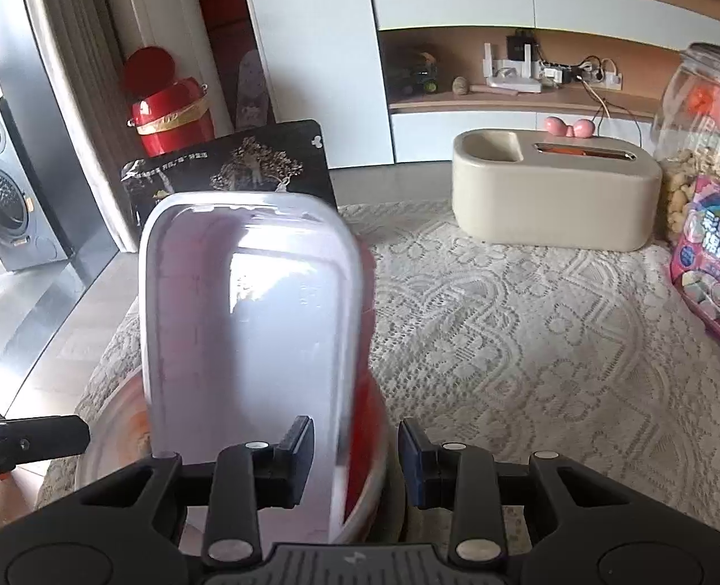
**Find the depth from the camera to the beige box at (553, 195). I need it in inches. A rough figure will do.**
16

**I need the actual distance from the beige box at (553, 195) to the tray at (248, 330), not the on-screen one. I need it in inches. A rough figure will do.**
14

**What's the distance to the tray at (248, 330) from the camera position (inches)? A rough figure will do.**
7

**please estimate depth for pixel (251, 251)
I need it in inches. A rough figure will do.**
7

